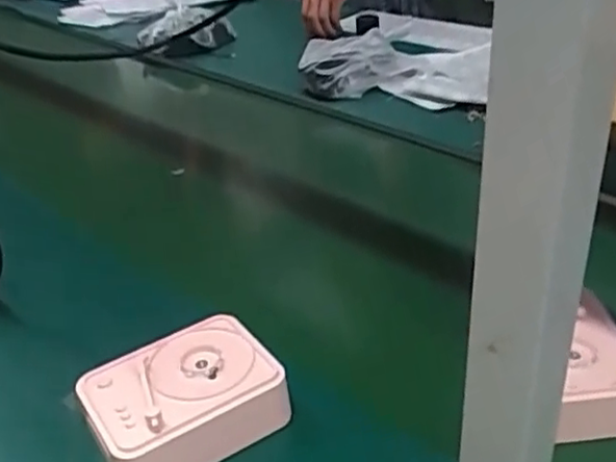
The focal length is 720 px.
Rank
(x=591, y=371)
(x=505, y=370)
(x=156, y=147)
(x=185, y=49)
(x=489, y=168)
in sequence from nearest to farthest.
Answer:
(x=489, y=168) < (x=505, y=370) < (x=591, y=371) < (x=156, y=147) < (x=185, y=49)

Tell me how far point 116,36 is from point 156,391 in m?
1.07

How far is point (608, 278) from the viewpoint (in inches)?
23.49

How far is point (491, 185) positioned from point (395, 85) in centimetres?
77.1

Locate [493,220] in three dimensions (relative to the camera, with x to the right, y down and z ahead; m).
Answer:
(0.083, -0.005, 0.323)

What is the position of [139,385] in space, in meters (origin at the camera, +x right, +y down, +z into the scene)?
(-0.111, 0.102, 0.478)

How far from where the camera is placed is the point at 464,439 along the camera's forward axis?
0.40m

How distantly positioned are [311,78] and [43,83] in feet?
1.40

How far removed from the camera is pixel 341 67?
100.3 centimetres

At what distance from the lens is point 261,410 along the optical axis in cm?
48.4

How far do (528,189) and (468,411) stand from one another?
139mm

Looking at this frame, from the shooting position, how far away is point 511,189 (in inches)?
12.18

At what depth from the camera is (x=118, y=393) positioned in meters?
0.48

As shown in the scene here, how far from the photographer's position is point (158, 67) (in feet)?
3.92

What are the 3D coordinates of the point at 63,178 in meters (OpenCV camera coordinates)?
(-0.397, -0.085, 1.192)

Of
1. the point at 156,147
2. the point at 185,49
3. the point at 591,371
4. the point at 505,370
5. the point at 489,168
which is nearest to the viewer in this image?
the point at 489,168

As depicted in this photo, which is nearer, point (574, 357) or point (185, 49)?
point (574, 357)

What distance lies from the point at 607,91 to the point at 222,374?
0.31 m

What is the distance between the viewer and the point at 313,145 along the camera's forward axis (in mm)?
1097

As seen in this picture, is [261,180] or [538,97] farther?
[261,180]

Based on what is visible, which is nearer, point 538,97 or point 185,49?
point 538,97

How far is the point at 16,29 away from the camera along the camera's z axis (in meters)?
1.51

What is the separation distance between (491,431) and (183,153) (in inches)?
25.28
